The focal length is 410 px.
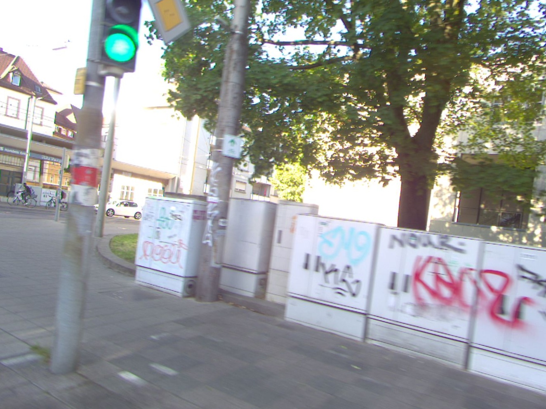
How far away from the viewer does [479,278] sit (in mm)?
4091

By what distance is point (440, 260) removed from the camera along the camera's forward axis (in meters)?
4.30

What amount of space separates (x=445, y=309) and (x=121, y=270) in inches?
231

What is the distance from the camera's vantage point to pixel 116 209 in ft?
114

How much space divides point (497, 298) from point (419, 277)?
821 mm

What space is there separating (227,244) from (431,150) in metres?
4.58

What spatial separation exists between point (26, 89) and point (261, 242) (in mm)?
61504

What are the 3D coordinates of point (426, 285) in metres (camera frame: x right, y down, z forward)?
(1.71, 0.87, 4.37)

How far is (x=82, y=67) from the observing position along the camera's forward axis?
3.24 meters

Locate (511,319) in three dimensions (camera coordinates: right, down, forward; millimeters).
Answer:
(2386, 1109, 3843)

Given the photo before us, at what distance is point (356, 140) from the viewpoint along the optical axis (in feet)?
25.0

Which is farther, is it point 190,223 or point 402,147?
point 402,147

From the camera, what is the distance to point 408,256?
4517mm

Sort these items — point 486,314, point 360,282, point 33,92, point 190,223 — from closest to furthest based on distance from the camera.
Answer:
point 486,314 < point 360,282 < point 190,223 < point 33,92

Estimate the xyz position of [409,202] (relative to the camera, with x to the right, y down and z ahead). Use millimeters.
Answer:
(3076, -46, 8946)

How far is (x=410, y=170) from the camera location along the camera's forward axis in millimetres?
7542

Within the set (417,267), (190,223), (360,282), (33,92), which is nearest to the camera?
(417,267)

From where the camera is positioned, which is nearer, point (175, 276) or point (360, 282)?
point (360, 282)

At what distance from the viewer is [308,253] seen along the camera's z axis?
527cm

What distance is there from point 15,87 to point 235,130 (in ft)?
198

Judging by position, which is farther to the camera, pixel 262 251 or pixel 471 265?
pixel 262 251

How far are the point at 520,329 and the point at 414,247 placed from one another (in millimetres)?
1307

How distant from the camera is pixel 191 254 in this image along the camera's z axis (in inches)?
244
